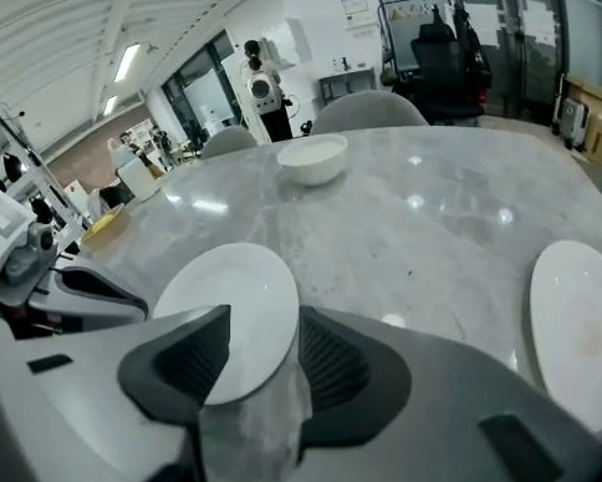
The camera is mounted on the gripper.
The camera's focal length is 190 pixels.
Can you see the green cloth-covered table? No.
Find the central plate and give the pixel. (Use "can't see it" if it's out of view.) (228, 292)
